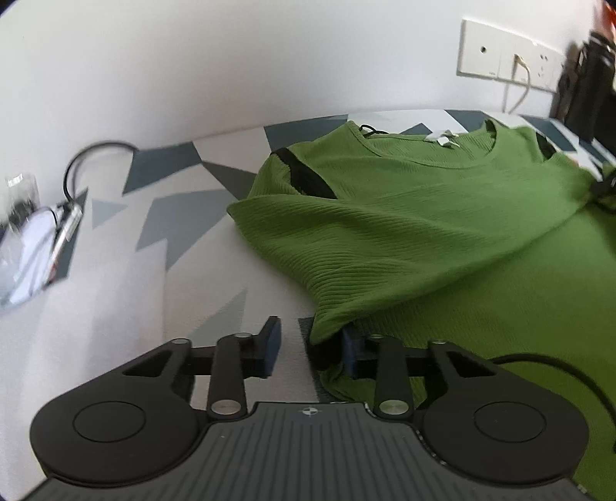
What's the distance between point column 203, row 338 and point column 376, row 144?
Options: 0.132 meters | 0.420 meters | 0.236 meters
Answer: 0.236 meters
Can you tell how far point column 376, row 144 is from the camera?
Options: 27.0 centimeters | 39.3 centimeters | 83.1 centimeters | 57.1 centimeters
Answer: 27.0 centimeters
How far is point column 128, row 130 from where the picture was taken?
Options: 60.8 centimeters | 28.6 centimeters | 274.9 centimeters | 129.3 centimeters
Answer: 28.6 centimeters
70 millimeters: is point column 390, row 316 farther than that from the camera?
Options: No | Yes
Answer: Yes
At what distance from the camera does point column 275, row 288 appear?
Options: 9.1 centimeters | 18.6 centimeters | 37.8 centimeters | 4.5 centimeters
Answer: 18.6 centimeters
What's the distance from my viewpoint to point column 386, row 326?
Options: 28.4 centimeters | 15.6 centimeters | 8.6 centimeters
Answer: 15.6 centimeters
